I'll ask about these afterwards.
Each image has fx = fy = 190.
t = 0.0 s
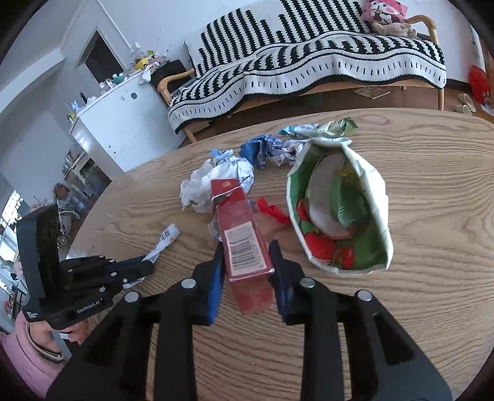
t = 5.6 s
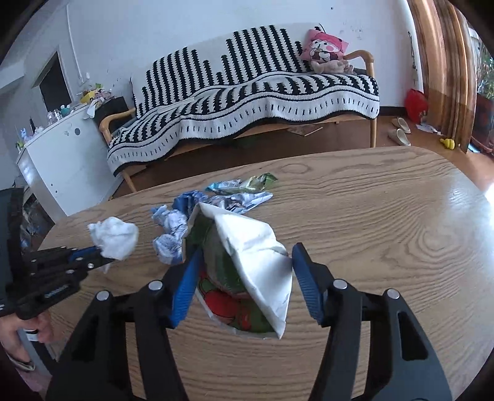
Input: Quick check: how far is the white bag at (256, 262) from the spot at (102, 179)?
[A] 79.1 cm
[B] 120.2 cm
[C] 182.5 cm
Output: C
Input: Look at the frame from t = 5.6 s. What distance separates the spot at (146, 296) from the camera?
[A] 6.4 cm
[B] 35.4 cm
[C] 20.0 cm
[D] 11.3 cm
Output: A
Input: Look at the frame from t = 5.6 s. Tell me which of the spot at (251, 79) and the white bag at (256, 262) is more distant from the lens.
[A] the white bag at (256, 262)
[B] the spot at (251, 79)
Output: B
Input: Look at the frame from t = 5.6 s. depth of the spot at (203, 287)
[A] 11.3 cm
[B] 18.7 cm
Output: A
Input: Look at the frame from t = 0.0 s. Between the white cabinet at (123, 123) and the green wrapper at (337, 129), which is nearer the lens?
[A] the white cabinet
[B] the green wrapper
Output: B
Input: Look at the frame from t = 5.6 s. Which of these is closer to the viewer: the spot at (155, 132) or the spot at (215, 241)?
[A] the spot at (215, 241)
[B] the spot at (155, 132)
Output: A
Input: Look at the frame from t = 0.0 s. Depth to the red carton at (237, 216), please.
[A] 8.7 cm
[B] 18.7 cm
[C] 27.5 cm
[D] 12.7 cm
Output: D
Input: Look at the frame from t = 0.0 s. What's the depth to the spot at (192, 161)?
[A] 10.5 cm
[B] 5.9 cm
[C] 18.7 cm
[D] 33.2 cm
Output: D
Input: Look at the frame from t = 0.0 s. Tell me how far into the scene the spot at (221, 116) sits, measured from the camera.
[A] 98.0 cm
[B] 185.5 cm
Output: A
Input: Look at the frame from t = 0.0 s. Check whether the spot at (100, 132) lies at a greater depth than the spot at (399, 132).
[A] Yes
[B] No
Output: A
